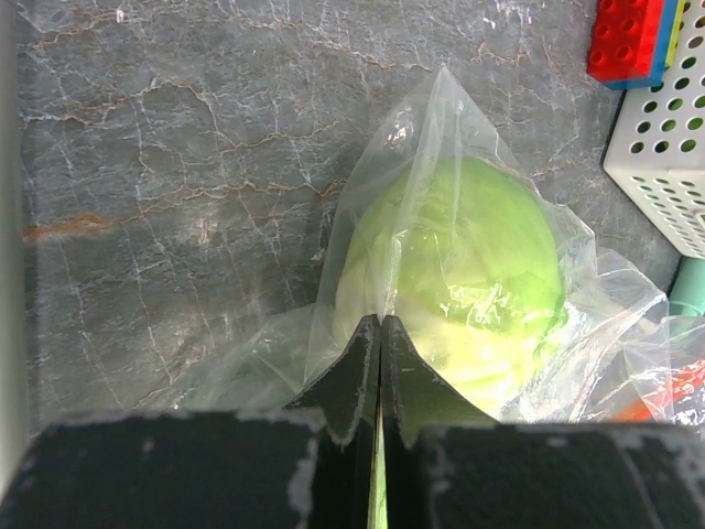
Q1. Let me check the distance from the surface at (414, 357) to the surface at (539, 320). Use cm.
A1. Around 7.1 centimeters, point to point.

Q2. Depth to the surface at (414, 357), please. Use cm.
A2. Looks like 10.7 centimeters.

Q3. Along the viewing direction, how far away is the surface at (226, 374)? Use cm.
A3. About 19.0 centimeters.

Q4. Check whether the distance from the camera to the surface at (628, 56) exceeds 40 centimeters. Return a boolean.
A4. False

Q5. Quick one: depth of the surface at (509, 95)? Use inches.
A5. About 10.1 inches.

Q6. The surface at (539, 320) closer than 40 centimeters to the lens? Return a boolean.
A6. True

